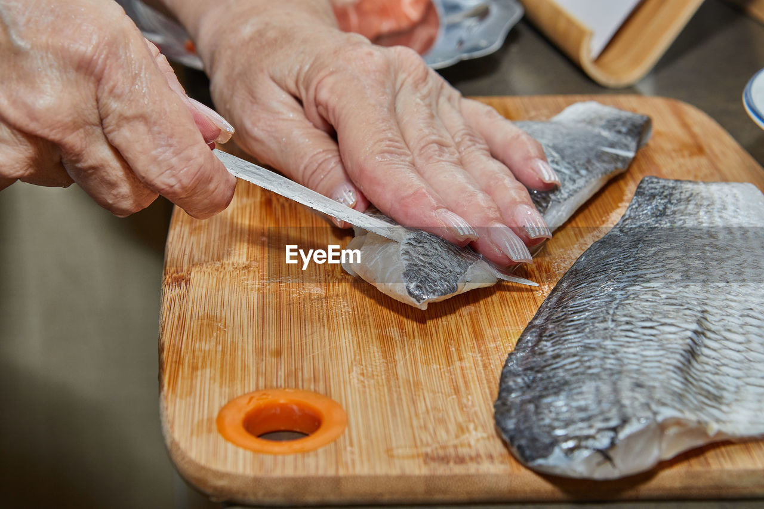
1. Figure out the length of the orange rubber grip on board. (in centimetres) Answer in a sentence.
It measures roughly 4.9 centimetres.
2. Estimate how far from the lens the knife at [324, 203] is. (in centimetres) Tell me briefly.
Roughly 43.8 centimetres.
